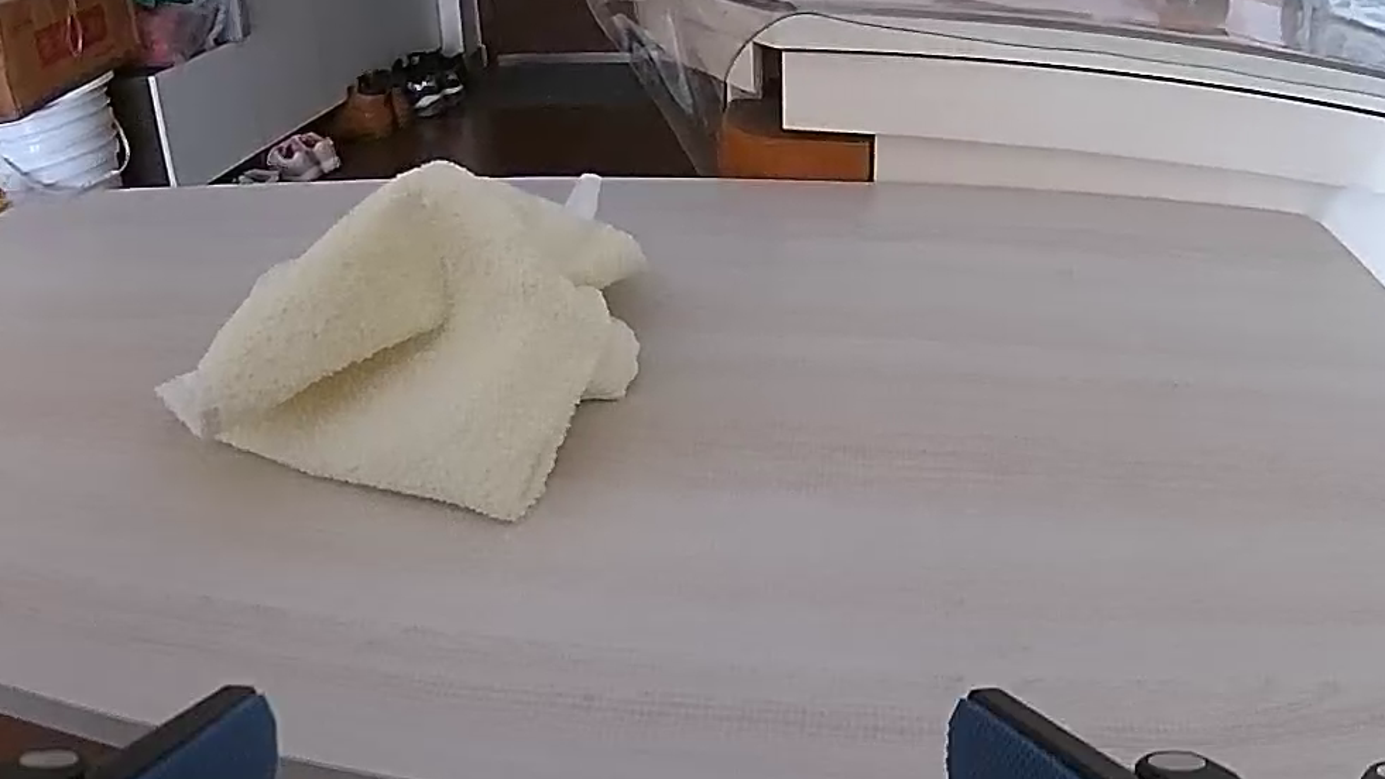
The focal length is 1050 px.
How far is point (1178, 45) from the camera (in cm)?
42.2
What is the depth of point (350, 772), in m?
0.213
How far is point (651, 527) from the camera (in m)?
0.281
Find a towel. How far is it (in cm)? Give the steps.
Location: (428, 356)
Edge pixels: (262, 277), (613, 399)
Size in pixels = √((613 - 262)² + (399 - 277)²) = 372 px
Real size ≈ 11.5 cm
Distance = focal length × real size / size in pixels = 1050 × 11.5 / 372 = 32.5 cm
